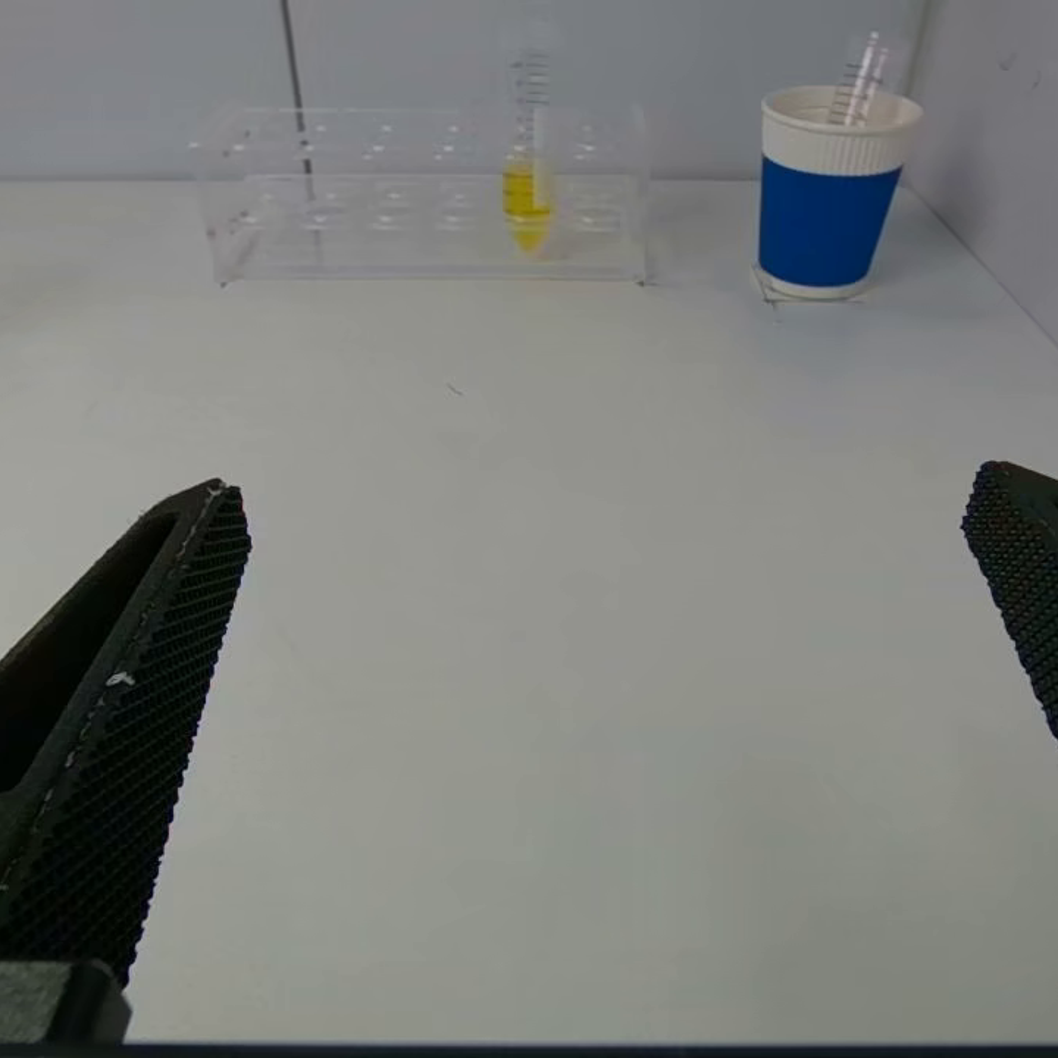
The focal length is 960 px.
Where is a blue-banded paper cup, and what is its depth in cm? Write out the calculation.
Location: (829, 163)
Edge pixels: (833, 298), (842, 125)
Apparent span = sqrt((842 - 833)**2 + (298 - 125)**2) = 173 px
True span ~ 8.8 cm
Depth = focal length * true span / apparent span = 960 * 8.8 / 173 = 48.8 cm
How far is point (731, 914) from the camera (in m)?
0.234
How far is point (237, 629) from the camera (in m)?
0.310
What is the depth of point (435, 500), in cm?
36.8
